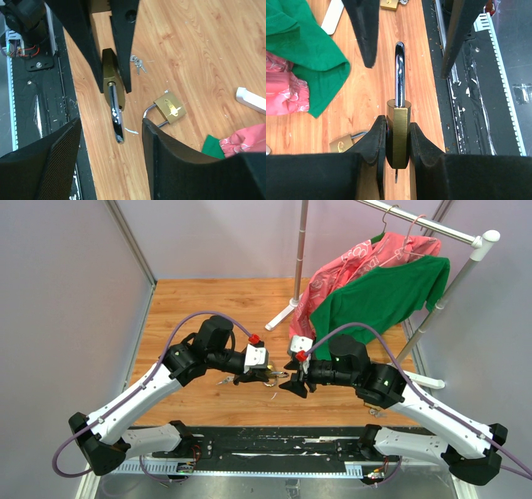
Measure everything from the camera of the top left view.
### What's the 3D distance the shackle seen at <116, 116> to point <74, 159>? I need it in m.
Roughly 0.043 m in a straight line.

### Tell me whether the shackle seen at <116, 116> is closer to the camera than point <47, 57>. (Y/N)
Y

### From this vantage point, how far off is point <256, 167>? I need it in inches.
It's about 1.4 in away.

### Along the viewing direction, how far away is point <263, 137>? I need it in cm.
34.6 cm.

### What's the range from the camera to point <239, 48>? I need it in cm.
It's about 53.2 cm away.

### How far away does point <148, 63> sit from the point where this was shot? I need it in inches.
Roughly 19.1 in from the viewpoint.

